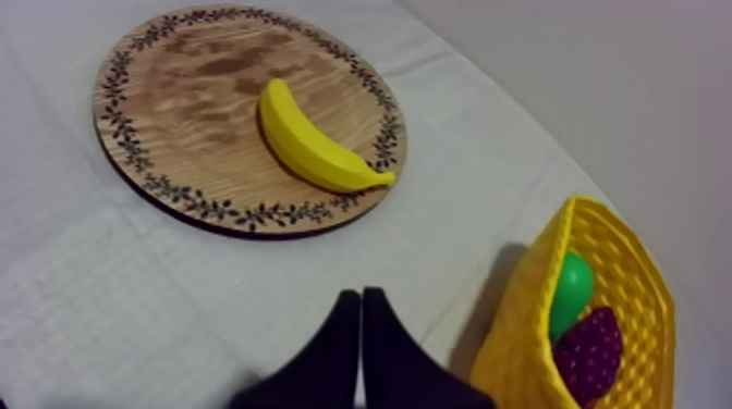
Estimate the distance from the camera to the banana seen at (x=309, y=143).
approximately 0.321 m
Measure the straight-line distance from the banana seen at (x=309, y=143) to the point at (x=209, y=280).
approximately 0.128 m
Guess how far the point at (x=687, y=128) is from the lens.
approximately 0.479 m
